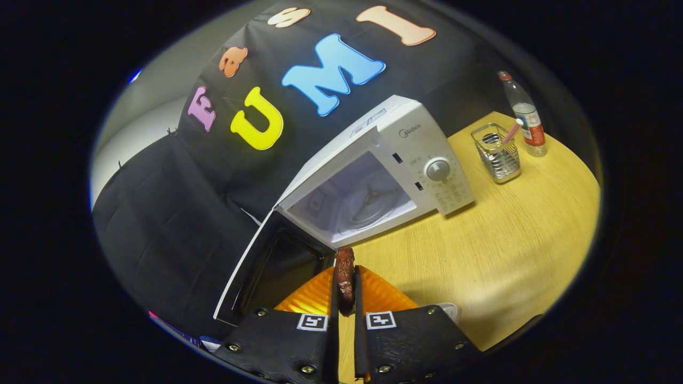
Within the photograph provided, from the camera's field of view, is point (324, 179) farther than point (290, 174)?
No

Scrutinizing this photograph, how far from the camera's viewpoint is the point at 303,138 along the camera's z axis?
71.4cm

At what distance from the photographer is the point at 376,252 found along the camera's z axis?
40.6 centimetres

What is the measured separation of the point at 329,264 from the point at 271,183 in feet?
2.174

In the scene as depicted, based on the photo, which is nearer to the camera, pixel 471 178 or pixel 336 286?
pixel 336 286

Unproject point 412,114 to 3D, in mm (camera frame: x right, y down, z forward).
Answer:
(86, -126, 193)

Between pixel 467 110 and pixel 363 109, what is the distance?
0.386 meters

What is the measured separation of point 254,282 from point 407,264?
300mm

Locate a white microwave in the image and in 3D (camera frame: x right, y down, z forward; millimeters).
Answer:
[411,154], at (94, -74, 236)

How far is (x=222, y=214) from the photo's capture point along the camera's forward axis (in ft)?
2.986

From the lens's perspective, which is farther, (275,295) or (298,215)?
(298,215)

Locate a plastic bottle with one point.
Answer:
[525, 114]

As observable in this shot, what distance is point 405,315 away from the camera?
6.0 cm

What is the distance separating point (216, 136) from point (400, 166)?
1.061 metres

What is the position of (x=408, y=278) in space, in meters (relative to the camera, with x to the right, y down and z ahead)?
(0.117, 0.172, 0.286)

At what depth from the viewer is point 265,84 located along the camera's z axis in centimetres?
55.9

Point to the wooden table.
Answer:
(496,256)

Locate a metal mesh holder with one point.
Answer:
(497, 154)

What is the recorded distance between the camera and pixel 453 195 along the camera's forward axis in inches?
10.75

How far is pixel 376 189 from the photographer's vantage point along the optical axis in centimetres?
51.5

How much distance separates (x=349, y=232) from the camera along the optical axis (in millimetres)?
457

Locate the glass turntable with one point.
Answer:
(371, 205)

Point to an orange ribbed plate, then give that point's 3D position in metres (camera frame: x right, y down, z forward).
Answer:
[315, 298], at (-0.018, 0.066, 0.085)
